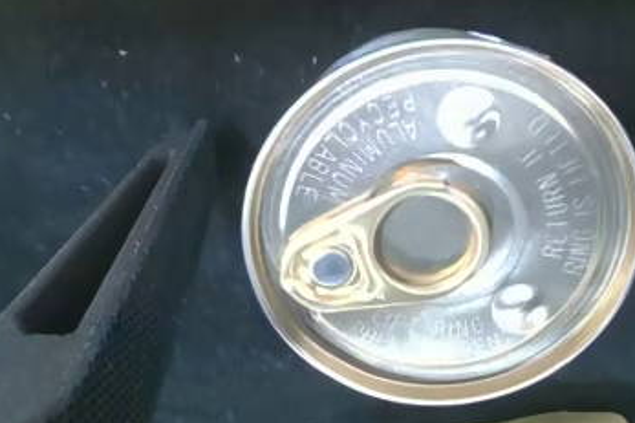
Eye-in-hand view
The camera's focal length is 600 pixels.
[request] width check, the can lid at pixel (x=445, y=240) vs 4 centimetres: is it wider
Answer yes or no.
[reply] yes
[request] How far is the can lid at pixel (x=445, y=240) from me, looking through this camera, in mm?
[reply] 101 millimetres
